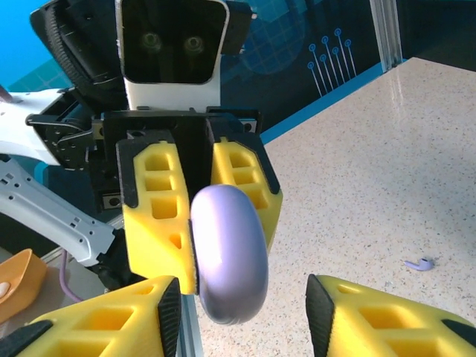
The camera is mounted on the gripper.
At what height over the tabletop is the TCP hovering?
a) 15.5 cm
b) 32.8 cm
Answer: b) 32.8 cm
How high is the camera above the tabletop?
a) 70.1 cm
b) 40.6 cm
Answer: b) 40.6 cm
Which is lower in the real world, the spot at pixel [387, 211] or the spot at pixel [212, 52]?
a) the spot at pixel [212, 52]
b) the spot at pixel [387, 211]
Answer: b) the spot at pixel [387, 211]
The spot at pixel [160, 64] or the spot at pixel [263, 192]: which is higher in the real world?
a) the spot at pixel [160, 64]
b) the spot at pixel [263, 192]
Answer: a) the spot at pixel [160, 64]
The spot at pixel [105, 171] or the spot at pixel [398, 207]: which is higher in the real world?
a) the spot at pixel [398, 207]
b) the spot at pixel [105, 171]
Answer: b) the spot at pixel [105, 171]
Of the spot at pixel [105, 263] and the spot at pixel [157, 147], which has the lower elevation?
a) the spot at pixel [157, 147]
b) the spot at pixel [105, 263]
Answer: b) the spot at pixel [105, 263]
